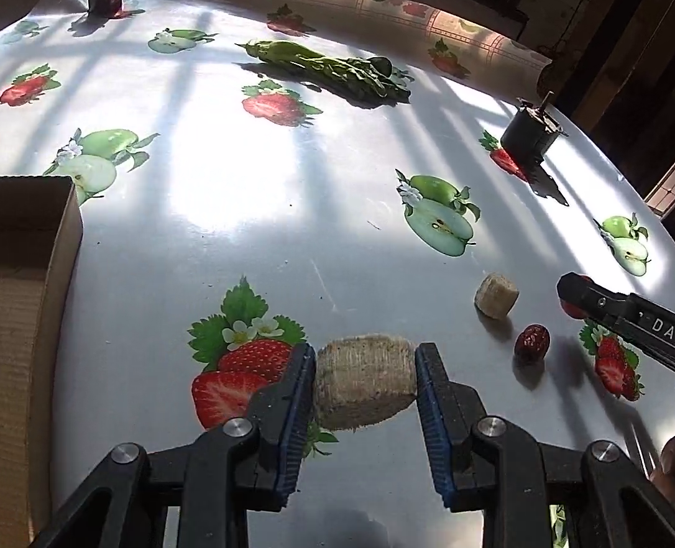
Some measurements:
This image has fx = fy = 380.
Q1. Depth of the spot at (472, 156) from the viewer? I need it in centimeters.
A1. 36.7cm

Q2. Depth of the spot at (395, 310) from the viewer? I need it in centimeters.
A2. 21.8cm

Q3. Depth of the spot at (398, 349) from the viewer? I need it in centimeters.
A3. 10.7cm

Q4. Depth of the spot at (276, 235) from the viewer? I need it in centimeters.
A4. 22.6cm

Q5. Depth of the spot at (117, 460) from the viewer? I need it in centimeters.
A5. 6.5cm

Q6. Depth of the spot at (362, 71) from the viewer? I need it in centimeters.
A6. 36.0cm

